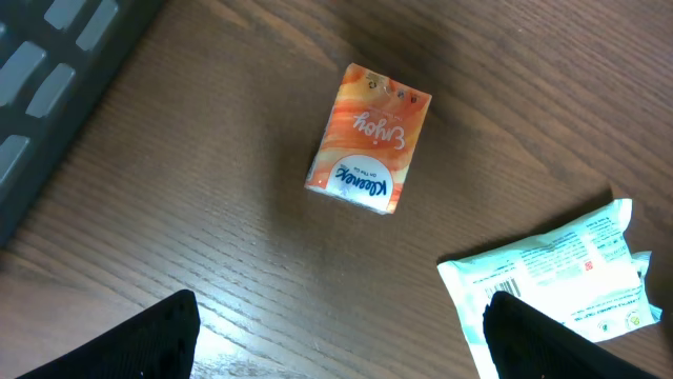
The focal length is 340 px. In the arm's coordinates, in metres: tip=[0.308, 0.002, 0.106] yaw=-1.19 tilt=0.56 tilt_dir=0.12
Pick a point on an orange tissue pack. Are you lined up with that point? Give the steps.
Orange tissue pack: at (359, 170)
Where the gripper would land: (307, 259)
Gap right in the image ≈ 0.026 m
Gap up in the image ≈ 0.052 m
Image right, in the arm's axes = (cos(yaw), sin(yaw)) = (cos(-1.19), sin(-1.19)) = (0.372, -0.928)
Image up, in the arm's axes = (-sin(yaw), cos(yaw)) = (0.928, 0.372)
Move = gap right · image right + gap up · image up = 0.026 · (0.372, -0.928) + 0.052 · (0.928, 0.372) = (0.058, -0.005) m
Target = tip + move = (0.308, 0.002) + (0.058, -0.005) = (0.366, -0.003) m
Length of the move = √(0.058² + (-0.005)²) = 0.058 m
Lined up (within 0.02 m)? 0.058 ≥ 0.02, so no
